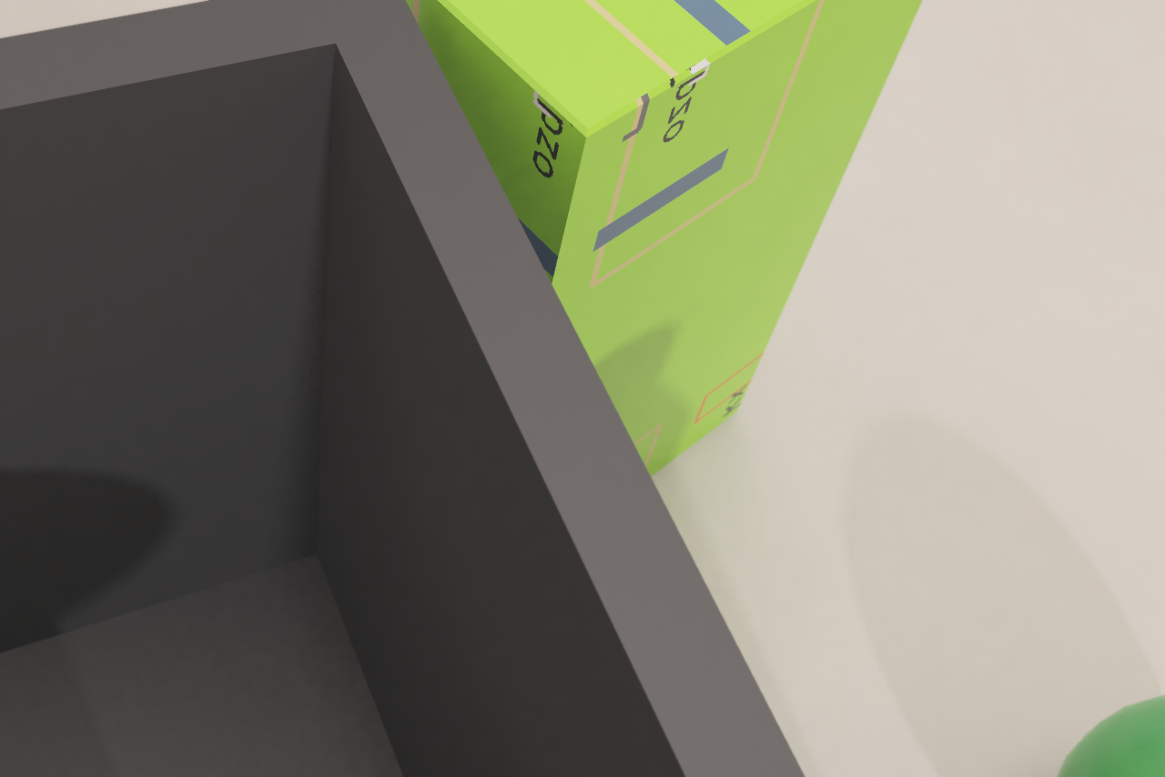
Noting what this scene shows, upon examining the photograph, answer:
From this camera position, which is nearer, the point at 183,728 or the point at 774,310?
the point at 183,728

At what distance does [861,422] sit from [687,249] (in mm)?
137

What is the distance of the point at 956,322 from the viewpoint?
444mm

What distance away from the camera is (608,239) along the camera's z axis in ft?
0.88

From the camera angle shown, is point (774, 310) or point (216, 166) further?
point (774, 310)

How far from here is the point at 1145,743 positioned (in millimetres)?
320

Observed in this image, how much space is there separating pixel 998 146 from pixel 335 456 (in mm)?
260

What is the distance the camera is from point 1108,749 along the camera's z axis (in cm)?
32.6

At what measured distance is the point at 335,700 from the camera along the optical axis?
0.35m

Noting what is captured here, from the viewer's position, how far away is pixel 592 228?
0.26m

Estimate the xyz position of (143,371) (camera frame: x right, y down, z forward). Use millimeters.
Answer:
(-79, -3, 281)

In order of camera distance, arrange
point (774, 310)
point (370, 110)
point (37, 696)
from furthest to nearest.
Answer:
point (774, 310)
point (37, 696)
point (370, 110)

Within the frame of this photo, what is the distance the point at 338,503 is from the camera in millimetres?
329

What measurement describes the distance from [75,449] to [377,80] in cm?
10.6

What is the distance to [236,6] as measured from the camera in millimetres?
233

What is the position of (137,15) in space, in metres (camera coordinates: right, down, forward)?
(-0.065, -0.054, 0.229)

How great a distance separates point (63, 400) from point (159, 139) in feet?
0.22

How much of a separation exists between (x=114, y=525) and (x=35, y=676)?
4.9cm

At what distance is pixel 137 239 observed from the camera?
25.0 cm

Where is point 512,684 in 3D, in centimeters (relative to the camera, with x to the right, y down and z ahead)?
(-1.1, 4.5, 23.8)

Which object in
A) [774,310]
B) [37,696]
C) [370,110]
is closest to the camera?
[370,110]

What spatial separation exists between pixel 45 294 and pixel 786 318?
0.762ft

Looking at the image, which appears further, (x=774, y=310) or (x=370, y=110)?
(x=774, y=310)
